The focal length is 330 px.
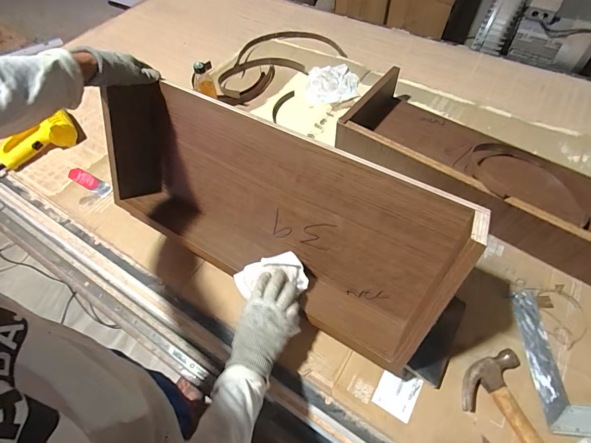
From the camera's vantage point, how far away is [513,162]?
0.82 m

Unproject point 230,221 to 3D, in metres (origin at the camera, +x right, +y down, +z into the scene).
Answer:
(-0.144, 0.000, 0.726)

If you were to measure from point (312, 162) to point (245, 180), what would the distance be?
164 mm

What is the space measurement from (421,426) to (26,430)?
55.1 cm

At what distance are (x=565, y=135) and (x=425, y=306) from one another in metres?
0.76

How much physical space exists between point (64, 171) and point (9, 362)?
78.7 cm

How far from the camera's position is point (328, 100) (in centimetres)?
101.3

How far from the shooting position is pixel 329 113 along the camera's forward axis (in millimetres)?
986

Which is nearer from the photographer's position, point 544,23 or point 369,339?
point 369,339

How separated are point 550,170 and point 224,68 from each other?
101.7 centimetres

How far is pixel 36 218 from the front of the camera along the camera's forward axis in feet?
2.79

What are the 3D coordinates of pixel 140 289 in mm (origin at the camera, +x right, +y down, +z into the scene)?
(-346, 150, 727)

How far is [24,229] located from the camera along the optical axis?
0.92m

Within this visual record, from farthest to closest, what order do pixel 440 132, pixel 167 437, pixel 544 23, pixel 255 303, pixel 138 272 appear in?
pixel 544 23 → pixel 440 132 → pixel 138 272 → pixel 255 303 → pixel 167 437

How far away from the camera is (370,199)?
0.54 metres

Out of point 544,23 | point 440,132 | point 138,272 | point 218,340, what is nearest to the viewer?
point 218,340

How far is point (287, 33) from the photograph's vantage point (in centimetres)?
123.4

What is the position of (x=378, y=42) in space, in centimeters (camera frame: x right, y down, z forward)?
(29.9, -64.5, 117.5)

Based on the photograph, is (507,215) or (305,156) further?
(507,215)

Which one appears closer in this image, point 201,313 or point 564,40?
point 201,313

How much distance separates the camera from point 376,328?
23.45 inches

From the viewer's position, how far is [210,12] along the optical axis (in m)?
1.33

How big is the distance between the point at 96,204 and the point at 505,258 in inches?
38.41
